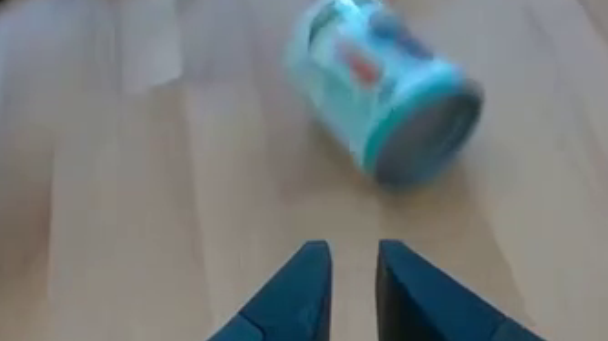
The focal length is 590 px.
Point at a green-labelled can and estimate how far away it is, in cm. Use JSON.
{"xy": [397, 103], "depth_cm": 24.8}
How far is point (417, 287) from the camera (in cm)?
8.4
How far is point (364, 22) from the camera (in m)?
0.279
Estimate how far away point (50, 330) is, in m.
0.316
